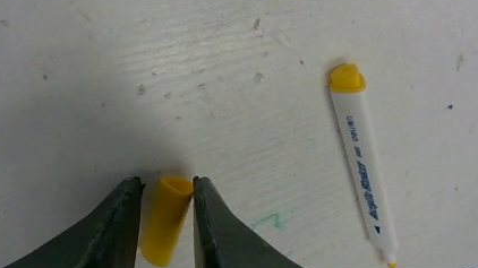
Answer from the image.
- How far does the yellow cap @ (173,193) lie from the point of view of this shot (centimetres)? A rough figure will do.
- 15 cm.
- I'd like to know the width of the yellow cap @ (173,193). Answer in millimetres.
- 11 mm.
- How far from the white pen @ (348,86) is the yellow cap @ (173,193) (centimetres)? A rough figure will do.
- 7 cm.
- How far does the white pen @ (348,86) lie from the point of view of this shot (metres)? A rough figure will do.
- 0.16 m.
